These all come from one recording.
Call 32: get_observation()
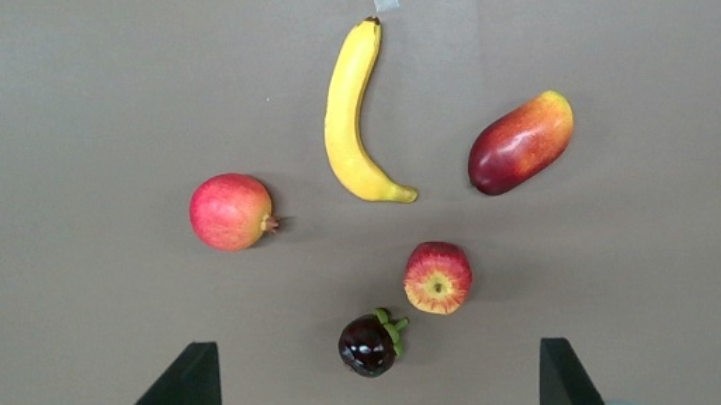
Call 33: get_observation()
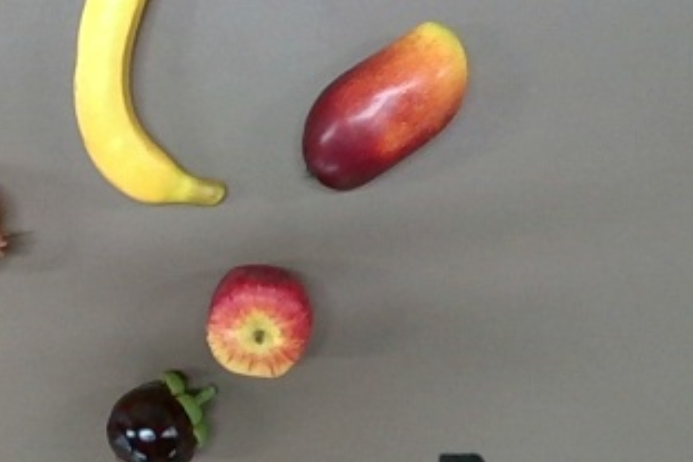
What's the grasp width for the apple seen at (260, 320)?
2.5 in
